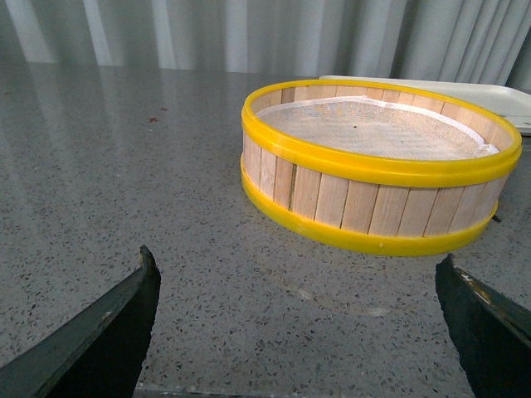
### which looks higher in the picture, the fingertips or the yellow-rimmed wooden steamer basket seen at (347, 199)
The yellow-rimmed wooden steamer basket seen at (347, 199)

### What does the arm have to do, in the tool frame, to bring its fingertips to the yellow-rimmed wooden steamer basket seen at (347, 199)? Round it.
4 cm to the right, 3 cm down and 10 cm forward

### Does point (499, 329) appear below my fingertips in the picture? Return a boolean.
True

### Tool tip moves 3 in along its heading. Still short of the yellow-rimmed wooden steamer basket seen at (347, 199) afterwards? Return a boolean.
True

